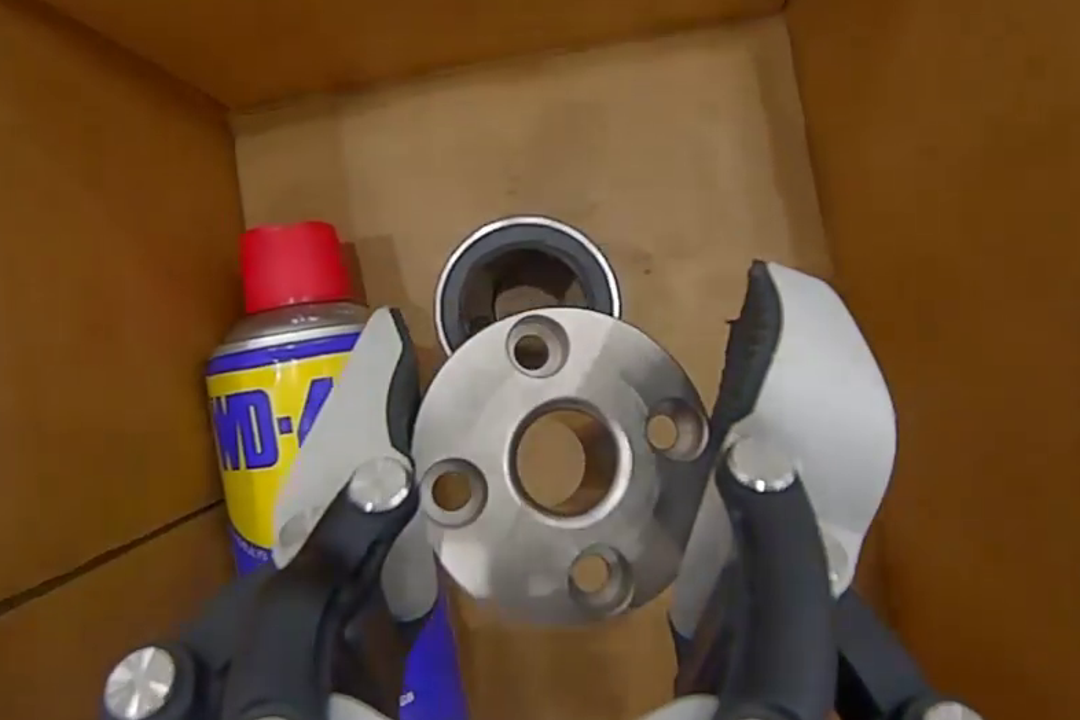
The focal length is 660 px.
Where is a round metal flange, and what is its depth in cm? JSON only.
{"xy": [592, 547], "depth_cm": 11.3}
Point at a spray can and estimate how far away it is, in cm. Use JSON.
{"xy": [274, 371], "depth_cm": 19.4}
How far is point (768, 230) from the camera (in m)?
0.24
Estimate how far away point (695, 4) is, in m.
0.23
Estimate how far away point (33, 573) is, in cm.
14.3
